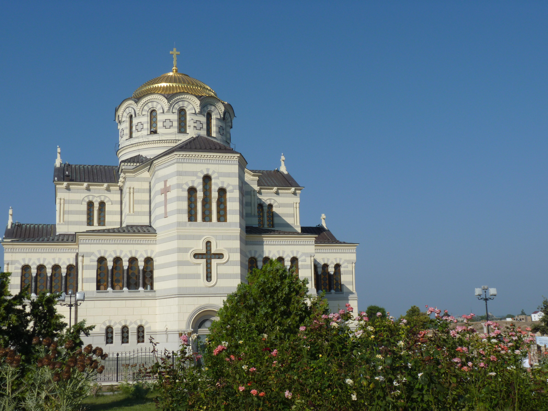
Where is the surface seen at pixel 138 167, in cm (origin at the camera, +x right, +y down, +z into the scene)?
(-736, -208, 3105)

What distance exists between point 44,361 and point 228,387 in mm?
4771

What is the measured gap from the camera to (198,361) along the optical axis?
41.8 feet

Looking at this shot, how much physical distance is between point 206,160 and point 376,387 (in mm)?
20307

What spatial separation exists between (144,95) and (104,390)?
20.4 m

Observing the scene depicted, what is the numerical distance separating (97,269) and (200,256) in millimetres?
5341

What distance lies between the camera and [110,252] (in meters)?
28.1

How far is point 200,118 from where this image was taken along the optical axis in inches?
1372

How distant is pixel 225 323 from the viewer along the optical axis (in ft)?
56.5

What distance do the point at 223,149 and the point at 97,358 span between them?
514 inches

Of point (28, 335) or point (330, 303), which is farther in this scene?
point (330, 303)

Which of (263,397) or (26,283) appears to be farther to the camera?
(26,283)

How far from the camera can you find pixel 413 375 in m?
8.86

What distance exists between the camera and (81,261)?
27656 millimetres

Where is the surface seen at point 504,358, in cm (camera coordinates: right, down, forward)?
(419, 278, 1041)

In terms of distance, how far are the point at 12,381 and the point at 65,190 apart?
22152 millimetres

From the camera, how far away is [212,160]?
27.8m

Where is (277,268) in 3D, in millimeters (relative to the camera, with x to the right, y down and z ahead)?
(115, 2064, 18797)

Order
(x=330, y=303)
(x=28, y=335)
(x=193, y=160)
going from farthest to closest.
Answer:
1. (x=330, y=303)
2. (x=193, y=160)
3. (x=28, y=335)

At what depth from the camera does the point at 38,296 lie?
15.4 m

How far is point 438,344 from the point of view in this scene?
1059 cm

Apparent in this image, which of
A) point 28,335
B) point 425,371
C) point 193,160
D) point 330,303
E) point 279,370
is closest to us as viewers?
point 425,371

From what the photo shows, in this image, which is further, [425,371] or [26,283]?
[26,283]
